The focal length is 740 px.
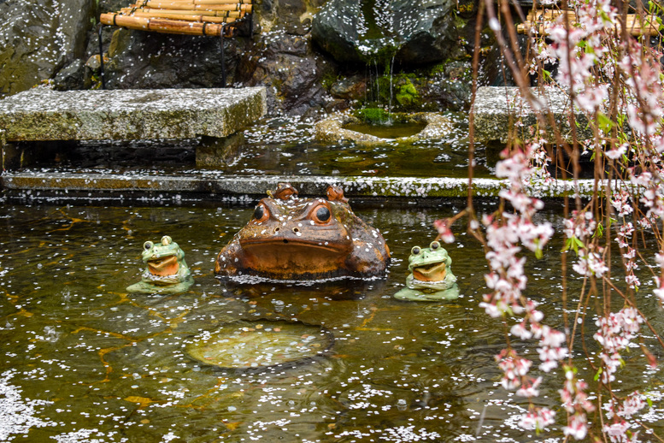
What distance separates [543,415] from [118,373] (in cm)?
230

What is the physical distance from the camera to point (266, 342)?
3.72 meters

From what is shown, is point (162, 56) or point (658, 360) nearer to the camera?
point (658, 360)

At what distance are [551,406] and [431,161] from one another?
4.14 metres

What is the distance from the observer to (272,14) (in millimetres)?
10148

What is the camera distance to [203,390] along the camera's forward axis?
10.6 ft

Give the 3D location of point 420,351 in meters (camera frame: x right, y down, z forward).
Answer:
(0.43, 0.63, 3.55)

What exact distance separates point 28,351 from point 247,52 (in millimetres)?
6864

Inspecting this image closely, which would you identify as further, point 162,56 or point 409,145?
point 162,56

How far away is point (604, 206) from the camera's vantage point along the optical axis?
5.32 m

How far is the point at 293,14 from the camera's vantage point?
10.2 meters

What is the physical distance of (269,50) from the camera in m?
9.87

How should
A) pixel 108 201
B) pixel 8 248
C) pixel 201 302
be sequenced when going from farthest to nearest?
pixel 108 201 > pixel 8 248 > pixel 201 302

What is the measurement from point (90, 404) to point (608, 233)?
2.26 m

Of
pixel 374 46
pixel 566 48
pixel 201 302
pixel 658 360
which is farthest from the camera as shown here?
pixel 374 46

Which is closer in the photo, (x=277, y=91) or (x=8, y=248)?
(x=8, y=248)

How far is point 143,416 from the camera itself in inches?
120

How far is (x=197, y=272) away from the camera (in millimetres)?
4754

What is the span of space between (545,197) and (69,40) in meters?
7.49

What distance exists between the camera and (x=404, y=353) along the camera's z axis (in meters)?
3.54

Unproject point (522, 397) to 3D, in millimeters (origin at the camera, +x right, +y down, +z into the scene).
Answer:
(792, 730, 3070)

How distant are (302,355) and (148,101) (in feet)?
14.2

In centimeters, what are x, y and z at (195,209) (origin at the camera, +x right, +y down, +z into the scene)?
(-115, -10, 624)
